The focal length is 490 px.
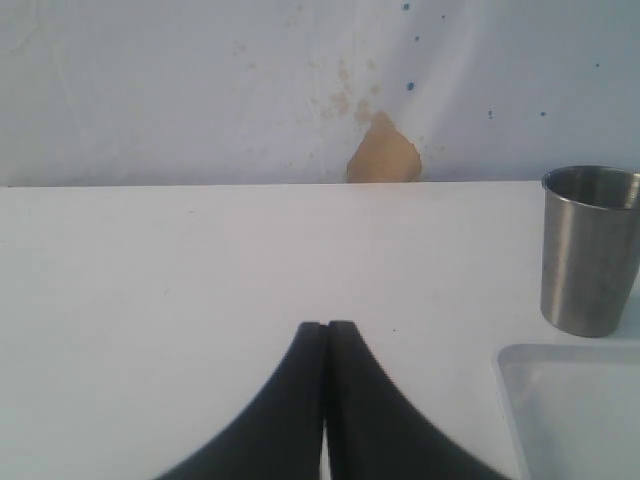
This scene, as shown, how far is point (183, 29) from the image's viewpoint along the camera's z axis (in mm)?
681

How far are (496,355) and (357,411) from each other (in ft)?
1.10

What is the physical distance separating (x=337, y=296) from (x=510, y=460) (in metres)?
0.21

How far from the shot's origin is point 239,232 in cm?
61.3

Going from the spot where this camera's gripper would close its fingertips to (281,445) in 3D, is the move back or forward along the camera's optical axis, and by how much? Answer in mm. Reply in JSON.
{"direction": "back", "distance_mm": 52}

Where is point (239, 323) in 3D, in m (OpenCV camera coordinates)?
(-0.072, 0.096, 0.446)

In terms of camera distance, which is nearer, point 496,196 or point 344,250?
point 344,250

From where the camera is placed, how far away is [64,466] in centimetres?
31.9

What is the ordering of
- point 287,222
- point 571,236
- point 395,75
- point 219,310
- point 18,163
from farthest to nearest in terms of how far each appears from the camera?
point 18,163 > point 395,75 > point 287,222 > point 219,310 > point 571,236

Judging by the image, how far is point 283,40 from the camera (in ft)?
2.24

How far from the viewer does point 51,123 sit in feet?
2.46

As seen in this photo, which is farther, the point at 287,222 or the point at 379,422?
the point at 287,222

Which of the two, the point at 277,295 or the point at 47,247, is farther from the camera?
the point at 47,247

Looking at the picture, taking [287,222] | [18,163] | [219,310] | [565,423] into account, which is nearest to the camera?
[565,423]

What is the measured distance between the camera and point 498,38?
662mm

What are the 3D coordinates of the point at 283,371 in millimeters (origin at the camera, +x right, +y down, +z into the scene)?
(-6, 28, 90)

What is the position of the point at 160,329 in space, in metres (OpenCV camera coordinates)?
(-0.142, 0.100, 0.443)

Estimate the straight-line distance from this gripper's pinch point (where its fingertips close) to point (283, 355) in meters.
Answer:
0.30

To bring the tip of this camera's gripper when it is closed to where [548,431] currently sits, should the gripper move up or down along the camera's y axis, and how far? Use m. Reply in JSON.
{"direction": "down", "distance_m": 0.109}

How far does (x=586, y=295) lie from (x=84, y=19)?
69.1 cm

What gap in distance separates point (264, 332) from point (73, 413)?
0.15m

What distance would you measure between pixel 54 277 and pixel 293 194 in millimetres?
324

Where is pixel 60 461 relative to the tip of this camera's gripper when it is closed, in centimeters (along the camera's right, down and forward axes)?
(-16.9, 12.6, 20.2)

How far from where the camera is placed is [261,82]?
0.71 m

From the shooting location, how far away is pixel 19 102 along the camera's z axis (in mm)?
739

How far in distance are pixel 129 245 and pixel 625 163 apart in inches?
27.32

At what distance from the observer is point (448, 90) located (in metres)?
0.70
